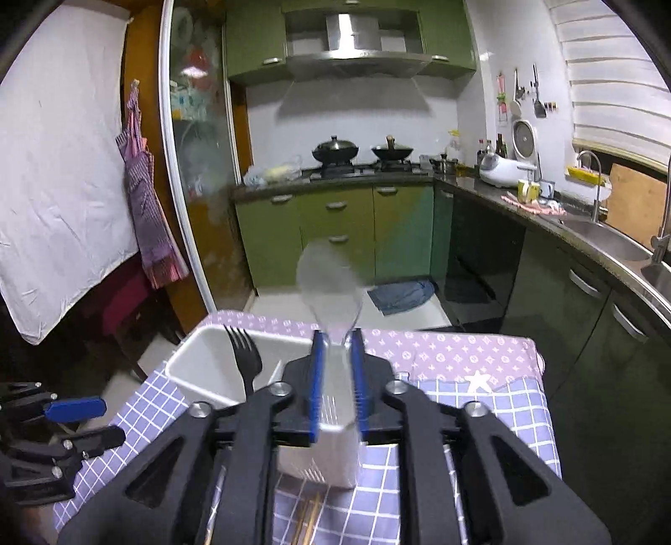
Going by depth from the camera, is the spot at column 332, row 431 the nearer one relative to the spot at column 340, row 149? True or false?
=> True.
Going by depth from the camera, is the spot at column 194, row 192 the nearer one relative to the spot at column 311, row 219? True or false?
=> True.
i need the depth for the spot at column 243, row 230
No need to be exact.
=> The estimated depth of the spot at column 243, row 230 from the camera is 1.6 meters.
